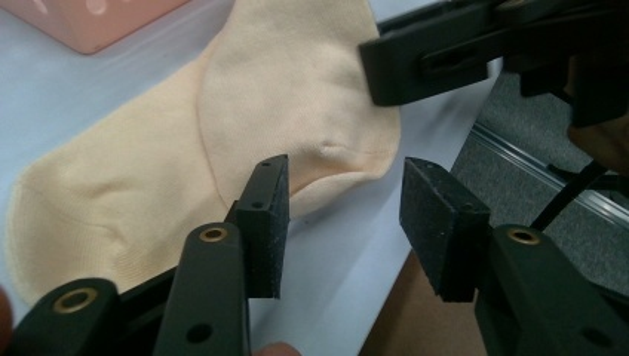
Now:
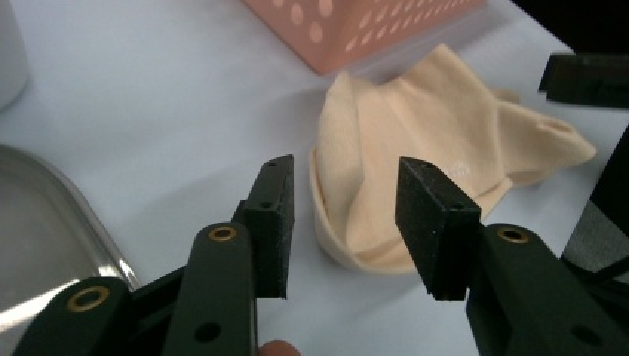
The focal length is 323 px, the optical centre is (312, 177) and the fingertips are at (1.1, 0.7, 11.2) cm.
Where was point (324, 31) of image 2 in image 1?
[44, 2]
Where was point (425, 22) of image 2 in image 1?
out of view
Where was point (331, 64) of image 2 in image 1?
[88, 37]
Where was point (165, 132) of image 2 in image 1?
out of view
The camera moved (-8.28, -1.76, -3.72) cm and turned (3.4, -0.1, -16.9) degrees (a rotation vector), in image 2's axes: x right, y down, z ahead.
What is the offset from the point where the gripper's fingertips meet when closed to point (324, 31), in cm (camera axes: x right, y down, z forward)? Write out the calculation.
Same point in image 1: (44, 2)
Lens distortion: small
Without the rotation = (44, 2) rotated by (-3.4, 0.1, 16.9) degrees = (112, -41)
Shift in x = 112 - 324 = -212 px
Pixels from centre = 112 - 312 = -200 px
Depth = (focal length · move right - pixels from centre · move ahead) / shift = (323 · (-8.28) - (-200) · (-3.72)) / (-212) = (-2674.44 - 744) / (-212) = -3418.44 / (-212) = 16.1 cm
Right of the camera = (x - centre x) · depth / focal length = (324 - 312) · 16.1 / 323 = 0.6 cm
Down from the camera = (y - centre y) · depth / focal length = (31 - 177) · 16.1 / 323 = -7.3 cm
Offset = (right, down, depth) - fingertips = (0.6, -7.3, 16.1) - (1.1, 0.7, 11.2) = (-0.5, -8.0, 4.9) cm
Between the fingers? no
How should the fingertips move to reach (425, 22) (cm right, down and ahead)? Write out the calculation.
Same point in image 1: out of view, so can't triangulate
Estimated depth ≈ 24.1 cm
Right of the camera = (x - centre x) · depth / focal length = (425 - 312) · 24.1 / 323 = 8.4 cm
Down from the camera = (y - centre y) · depth / focal length = (22 - 177) · 24.1 / 323 = -11.6 cm
Offset = (right, down, depth) - fingertips = (8.4, -11.6, 24.1) - (1.1, 0.7, 11.2) = (7.3, -12.3, 12.9) cm
Between the fingers? no
